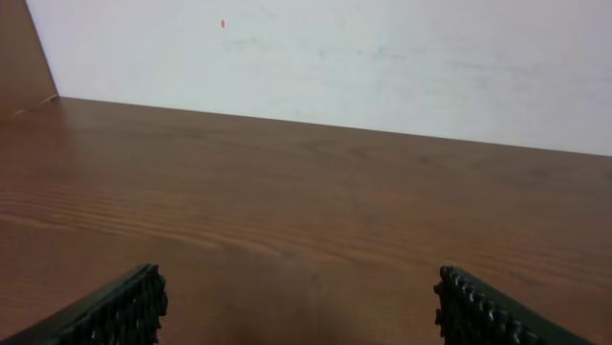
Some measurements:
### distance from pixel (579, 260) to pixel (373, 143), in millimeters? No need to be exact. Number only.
321

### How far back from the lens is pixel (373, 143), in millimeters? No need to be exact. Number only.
557

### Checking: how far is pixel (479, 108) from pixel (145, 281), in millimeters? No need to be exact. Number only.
630

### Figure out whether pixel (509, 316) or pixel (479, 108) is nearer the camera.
pixel (509, 316)

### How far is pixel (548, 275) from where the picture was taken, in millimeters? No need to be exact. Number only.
325

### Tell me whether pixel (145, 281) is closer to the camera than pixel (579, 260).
Yes

